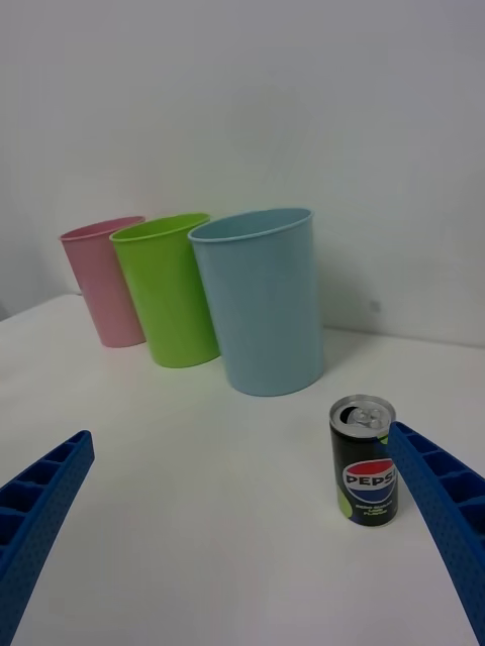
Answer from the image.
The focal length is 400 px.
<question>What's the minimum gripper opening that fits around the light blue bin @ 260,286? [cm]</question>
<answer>About 14 centimeters</answer>
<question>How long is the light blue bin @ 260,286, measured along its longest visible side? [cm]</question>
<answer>About 27 centimeters</answer>
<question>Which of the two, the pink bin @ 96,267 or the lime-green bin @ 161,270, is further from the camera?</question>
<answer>The pink bin</answer>
